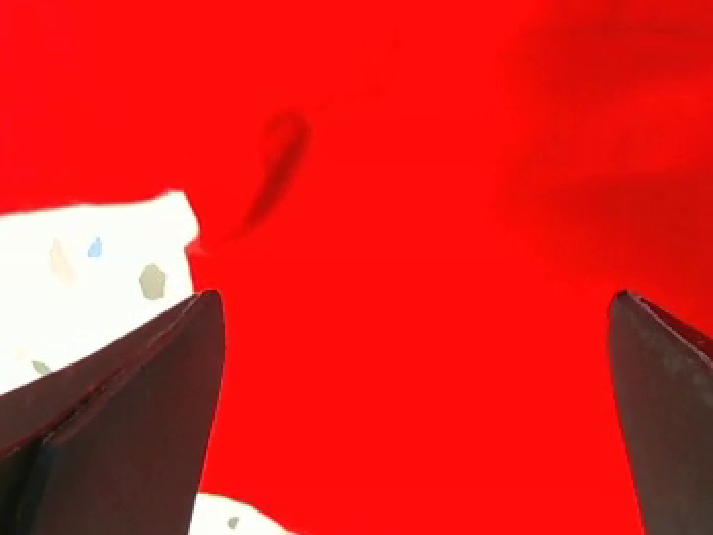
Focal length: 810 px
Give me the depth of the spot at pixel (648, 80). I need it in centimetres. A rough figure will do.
About 18 centimetres
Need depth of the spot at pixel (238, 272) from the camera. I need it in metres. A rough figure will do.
About 0.26 metres
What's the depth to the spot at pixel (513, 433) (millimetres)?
About 241 millimetres
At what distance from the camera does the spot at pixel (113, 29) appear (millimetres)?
About 239 millimetres
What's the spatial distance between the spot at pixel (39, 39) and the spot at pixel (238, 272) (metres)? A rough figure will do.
About 0.09 metres
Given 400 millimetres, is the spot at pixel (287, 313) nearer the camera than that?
Yep
